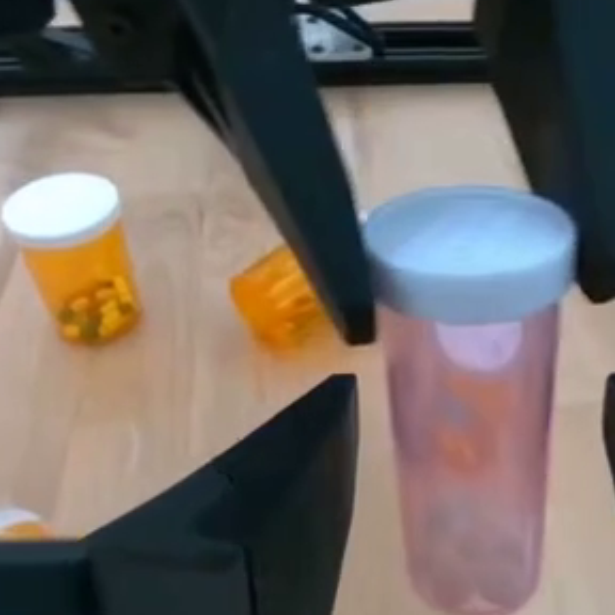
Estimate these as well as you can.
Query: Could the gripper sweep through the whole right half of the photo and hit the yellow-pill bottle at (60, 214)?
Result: No
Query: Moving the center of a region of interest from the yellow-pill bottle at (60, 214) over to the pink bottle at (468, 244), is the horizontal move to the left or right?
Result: Right
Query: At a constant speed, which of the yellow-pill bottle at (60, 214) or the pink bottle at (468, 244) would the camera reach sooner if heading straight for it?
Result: The pink bottle
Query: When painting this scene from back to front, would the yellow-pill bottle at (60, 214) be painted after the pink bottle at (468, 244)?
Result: No
